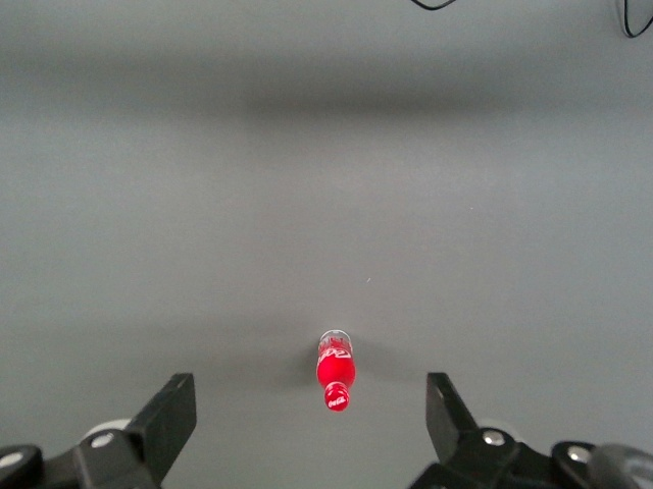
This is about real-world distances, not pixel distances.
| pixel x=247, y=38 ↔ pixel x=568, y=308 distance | 25.0 inches |
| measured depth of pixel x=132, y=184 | 24.2 inches |
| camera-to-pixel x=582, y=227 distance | 24.4 inches |
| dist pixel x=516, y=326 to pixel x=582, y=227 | 7.1 inches |
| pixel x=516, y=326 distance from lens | 24.9 inches |
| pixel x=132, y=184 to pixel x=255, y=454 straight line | 18.5 inches |
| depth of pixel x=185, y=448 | 26.9 inches |
